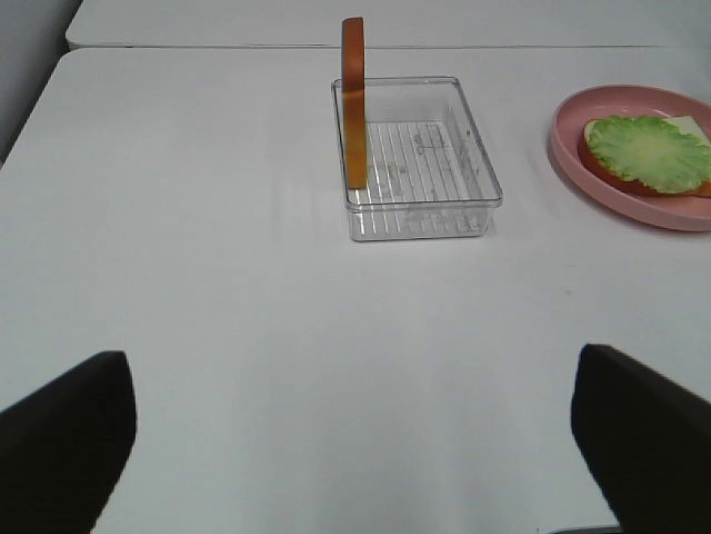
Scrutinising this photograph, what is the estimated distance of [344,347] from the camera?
0.406 metres

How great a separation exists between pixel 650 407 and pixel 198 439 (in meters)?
0.317

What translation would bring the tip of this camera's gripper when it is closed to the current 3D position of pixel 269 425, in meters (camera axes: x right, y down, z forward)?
(-0.055, 0.089, 0.243)

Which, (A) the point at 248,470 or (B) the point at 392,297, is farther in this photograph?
(B) the point at 392,297

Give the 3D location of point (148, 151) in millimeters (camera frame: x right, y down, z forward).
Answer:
(-203, -90, 545)

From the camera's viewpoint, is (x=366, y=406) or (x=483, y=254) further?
(x=483, y=254)

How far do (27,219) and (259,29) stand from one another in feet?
1.268

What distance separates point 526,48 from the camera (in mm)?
715

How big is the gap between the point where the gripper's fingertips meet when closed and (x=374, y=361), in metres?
0.285

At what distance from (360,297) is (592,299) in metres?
0.189

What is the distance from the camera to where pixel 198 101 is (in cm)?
60.5

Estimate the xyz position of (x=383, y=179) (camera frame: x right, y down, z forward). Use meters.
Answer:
(0.030, -0.061, 0.534)

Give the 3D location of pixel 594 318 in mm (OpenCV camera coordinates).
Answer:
(190, 60, 435)

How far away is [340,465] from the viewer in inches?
13.71

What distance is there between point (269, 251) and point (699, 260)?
372 mm

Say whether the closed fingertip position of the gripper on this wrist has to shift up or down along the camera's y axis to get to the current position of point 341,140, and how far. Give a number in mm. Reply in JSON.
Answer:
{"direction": "up", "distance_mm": 124}

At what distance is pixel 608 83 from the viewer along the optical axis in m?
0.666

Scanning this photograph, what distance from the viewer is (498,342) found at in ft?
1.365

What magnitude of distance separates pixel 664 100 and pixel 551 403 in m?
0.404

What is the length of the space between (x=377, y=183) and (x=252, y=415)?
255mm

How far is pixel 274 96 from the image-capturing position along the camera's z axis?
620 millimetres

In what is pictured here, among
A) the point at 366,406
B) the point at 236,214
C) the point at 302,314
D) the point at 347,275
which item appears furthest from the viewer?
the point at 236,214

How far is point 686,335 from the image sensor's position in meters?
0.428

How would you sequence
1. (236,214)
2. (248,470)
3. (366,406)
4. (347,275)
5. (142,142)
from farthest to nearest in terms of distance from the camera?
(142,142)
(236,214)
(347,275)
(366,406)
(248,470)

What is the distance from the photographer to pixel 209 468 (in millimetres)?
344

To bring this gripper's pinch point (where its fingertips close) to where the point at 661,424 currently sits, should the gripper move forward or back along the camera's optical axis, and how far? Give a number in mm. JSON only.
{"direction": "back", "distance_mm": 29}
